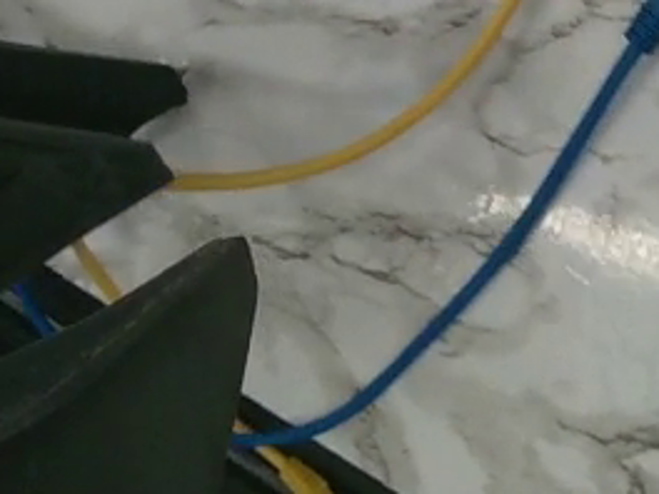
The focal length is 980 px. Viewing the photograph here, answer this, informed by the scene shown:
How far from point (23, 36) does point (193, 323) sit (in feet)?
1.321

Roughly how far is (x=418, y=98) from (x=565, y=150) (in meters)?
0.065

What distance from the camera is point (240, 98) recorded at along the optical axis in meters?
0.418

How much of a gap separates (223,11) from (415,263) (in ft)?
0.446

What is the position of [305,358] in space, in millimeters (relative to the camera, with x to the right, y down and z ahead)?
(-8, 45, 418)

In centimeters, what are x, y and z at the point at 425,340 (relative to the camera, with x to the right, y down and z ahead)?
(3.7, 3.5, 37.7)

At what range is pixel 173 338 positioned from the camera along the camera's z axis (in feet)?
0.399

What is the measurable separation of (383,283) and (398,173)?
0.145 ft

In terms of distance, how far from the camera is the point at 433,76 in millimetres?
360

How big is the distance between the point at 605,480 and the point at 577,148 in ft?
0.385

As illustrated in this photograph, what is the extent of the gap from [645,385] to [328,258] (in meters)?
0.137

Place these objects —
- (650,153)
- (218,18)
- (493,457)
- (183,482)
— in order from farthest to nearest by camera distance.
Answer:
(218,18), (493,457), (650,153), (183,482)

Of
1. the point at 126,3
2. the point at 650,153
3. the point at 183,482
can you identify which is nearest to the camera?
the point at 183,482

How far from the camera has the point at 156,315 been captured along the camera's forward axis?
0.384ft

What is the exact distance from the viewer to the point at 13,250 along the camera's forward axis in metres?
0.265

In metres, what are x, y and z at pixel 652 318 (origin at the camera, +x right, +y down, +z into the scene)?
(0.109, 0.025, 0.323)

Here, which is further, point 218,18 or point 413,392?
point 218,18

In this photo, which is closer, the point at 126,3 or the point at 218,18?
the point at 218,18

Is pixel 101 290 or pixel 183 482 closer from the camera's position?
pixel 183 482

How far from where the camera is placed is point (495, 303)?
35.9cm

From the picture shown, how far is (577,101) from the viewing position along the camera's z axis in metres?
0.327

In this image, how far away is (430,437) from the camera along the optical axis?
386 mm

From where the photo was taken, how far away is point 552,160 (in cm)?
33.6
